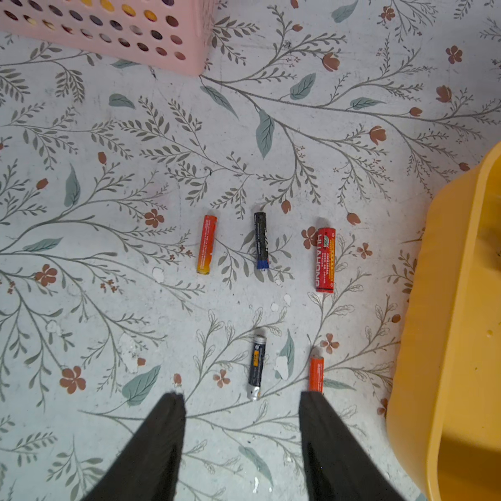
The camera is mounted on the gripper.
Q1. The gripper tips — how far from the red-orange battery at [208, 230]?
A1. ~6 inches

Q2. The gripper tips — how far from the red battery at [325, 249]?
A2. ~6 inches

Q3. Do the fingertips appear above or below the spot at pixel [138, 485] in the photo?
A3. above

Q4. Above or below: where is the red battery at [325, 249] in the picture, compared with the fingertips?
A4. above

